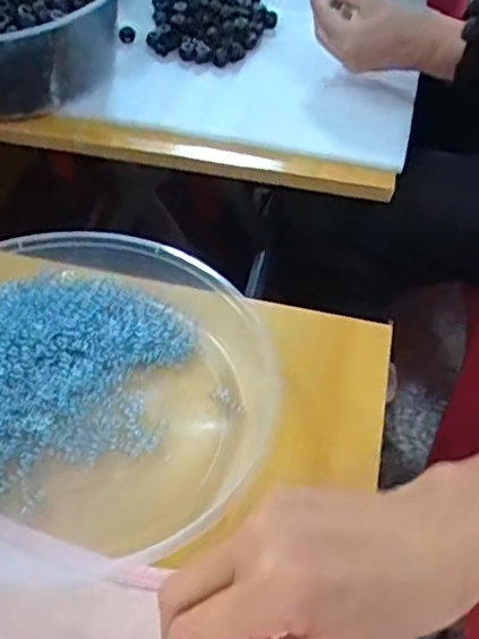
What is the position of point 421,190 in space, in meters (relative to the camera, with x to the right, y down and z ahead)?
(0.162, -0.113, 0.625)

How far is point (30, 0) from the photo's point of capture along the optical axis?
2.002ft

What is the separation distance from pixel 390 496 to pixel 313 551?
0.056 metres

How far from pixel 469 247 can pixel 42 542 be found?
0.492 metres

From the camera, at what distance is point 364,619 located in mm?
235

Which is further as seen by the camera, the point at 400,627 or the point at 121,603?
the point at 121,603

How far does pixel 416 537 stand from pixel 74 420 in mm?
198

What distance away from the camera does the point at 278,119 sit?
0.660 meters

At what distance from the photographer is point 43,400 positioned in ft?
1.204

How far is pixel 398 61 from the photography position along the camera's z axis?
2.198ft

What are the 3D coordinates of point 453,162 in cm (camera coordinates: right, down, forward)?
(19.3, -14.0, 63.8)

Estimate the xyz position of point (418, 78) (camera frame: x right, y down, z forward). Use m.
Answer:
(0.171, -0.231, 0.686)

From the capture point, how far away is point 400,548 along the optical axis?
0.801 feet

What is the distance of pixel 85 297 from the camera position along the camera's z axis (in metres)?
0.418

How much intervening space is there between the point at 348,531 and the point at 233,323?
17.9 cm

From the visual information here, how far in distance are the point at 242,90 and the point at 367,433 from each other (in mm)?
420

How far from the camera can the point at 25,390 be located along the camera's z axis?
36.8 cm

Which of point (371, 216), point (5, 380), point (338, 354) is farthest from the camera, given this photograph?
point (371, 216)

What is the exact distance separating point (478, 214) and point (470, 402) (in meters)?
0.202

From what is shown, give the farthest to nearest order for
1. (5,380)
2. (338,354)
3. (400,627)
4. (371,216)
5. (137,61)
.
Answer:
(137,61) > (371,216) > (338,354) > (5,380) > (400,627)

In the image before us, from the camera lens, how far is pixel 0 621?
291 mm

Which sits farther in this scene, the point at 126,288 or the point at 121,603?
the point at 126,288
